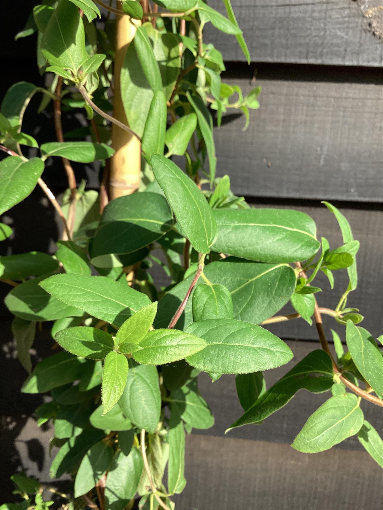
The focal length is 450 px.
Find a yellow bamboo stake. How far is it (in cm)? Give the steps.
Location: (121, 137)
Edges: (118, 2), (124, 193)
Size in pixels = √((124 - 118)² + (193 - 2)²) = 191 px
Physical size ≈ 13.1 cm
Distance from the camera = focal length × physical size / size in pixels = 450 × 13.1 / 191 = 30.9 cm
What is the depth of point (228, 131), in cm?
43.1
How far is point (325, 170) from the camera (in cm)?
42.8
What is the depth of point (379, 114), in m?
0.419
